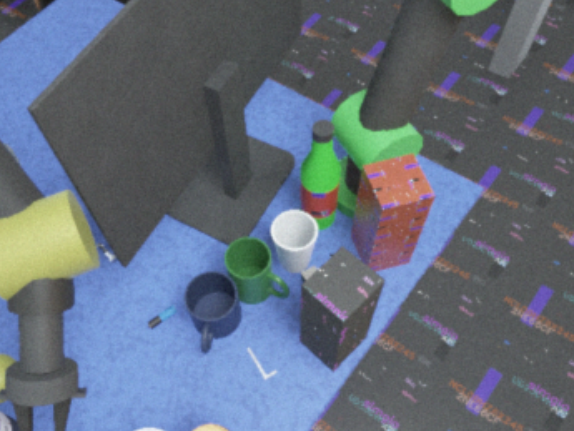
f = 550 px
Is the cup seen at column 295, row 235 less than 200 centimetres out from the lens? yes
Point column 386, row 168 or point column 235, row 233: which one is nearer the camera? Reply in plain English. Weighing point column 386, row 168 against point column 235, row 233 for camera distance, the nearer is point column 386, row 168.
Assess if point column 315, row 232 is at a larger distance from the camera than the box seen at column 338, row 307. yes
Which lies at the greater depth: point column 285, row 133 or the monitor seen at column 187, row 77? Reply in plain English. Given point column 285, row 133 and the monitor seen at column 187, row 77, the farther one from the lens is point column 285, row 133.
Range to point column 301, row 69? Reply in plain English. Point column 301, row 69 appears at a camera distance of 234.2 centimetres.
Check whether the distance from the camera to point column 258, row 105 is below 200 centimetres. yes
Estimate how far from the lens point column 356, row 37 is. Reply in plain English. Along the camera's viewing axis, point column 356, row 37 is 243.0 centimetres out.
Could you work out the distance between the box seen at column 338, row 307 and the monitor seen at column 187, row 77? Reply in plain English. The estimated distance from the monitor seen at column 187, row 77 to the box seen at column 338, row 307 is 34.6 centimetres.
